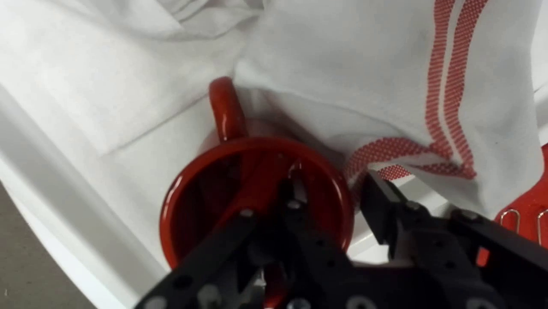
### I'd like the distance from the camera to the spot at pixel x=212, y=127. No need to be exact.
Looks like 21 centimetres.

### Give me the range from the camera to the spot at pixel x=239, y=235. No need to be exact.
Depth: 11 centimetres.

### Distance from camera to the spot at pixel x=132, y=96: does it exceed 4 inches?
Yes.

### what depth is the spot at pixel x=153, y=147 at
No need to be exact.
Maybe 21 centimetres.

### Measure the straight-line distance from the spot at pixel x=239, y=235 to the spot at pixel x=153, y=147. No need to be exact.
Best guess: 13 centimetres.

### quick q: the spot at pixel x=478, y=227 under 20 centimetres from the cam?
Yes.

